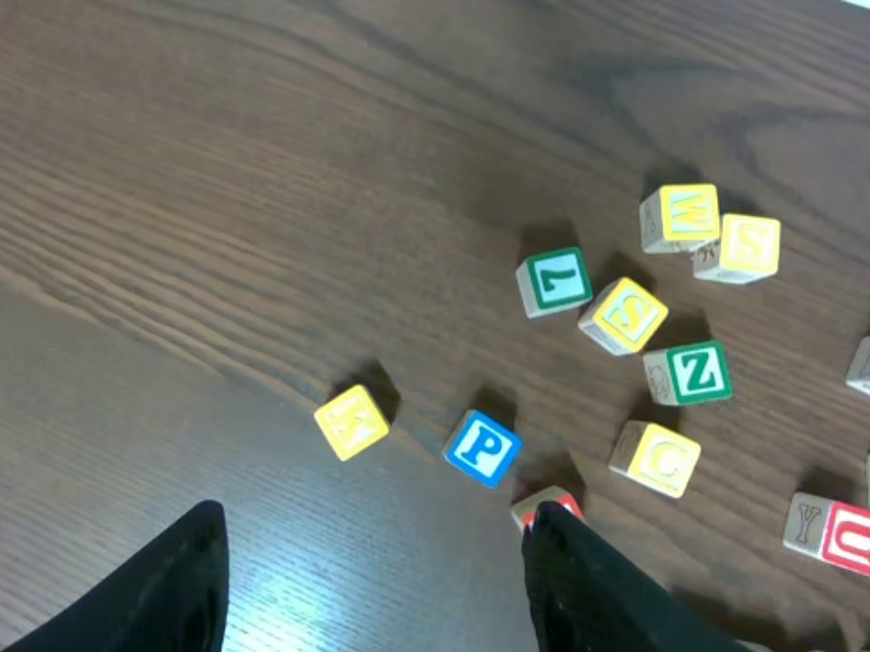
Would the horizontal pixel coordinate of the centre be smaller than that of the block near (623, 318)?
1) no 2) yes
2)
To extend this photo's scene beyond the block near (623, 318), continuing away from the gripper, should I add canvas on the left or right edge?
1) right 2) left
1)
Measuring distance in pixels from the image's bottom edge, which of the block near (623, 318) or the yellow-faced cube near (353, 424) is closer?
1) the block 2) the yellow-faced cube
2)
